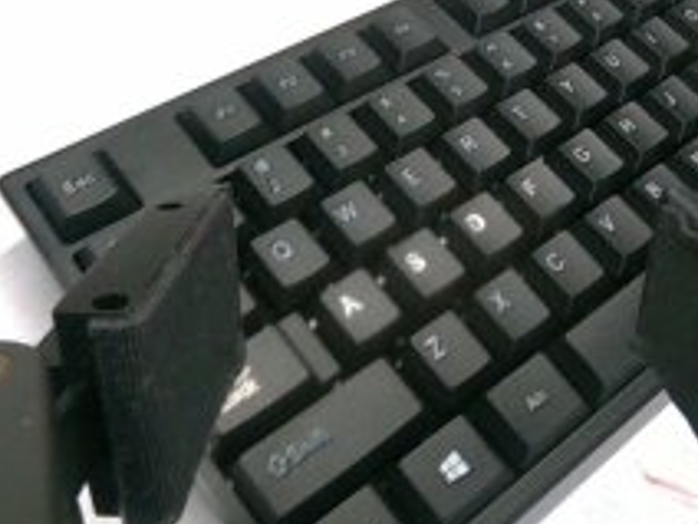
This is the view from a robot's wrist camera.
* **the spot at pixel (535, 472) depth (from camera) (cm):** 14.2
* **farther from viewpoint the spot at pixel (594, 31) vs the spot at pixel (113, 324):** spot at pixel (594, 31)
* **the keyboard at (488, 192) z-depth (cm):** 17.7
* **the spot at pixel (528, 271) distance to camera (cm):** 16.6
* **depth at the spot at pixel (357, 123) (cm):** 18.5
* **the spot at pixel (442, 383) observed depth (cm):** 14.6
